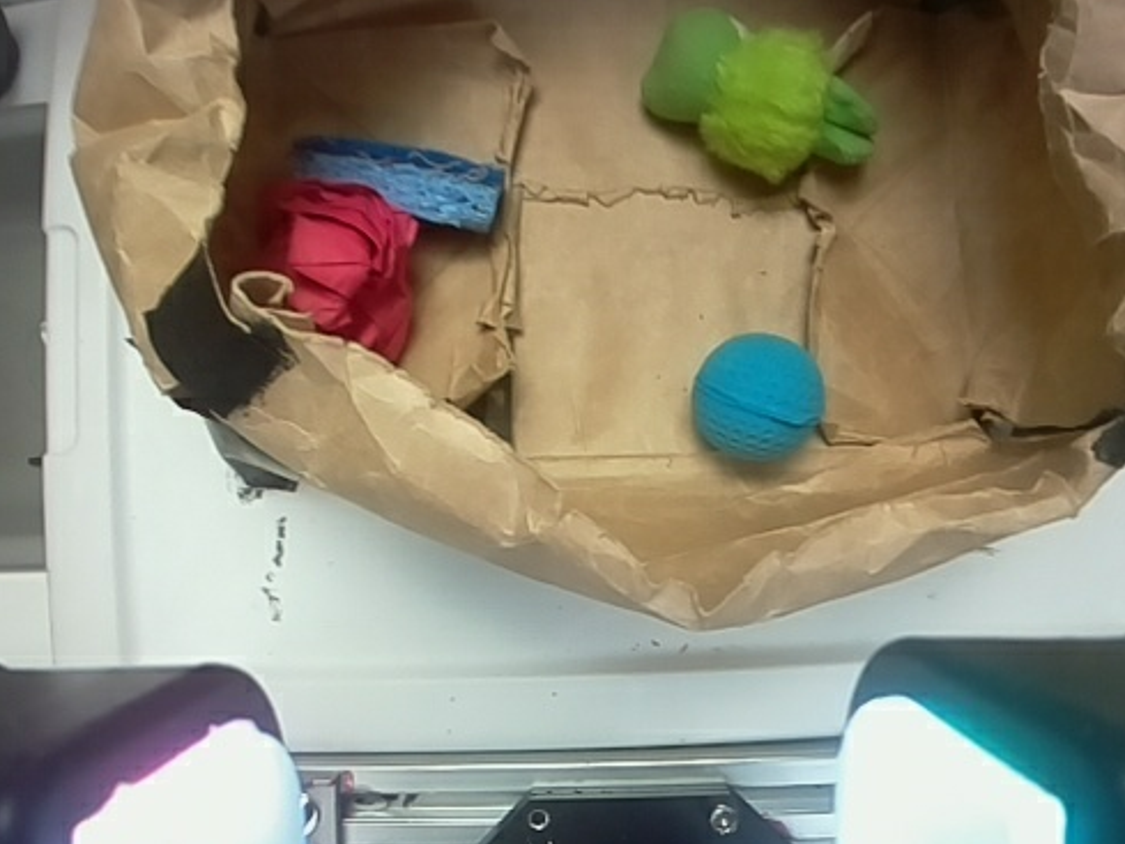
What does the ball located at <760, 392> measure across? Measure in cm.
roughly 3.9 cm
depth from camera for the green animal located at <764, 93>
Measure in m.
roughly 0.224 m
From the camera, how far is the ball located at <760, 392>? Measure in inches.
roughly 8.8 in
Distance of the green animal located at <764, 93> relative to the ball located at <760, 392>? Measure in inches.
roughly 3.6 in
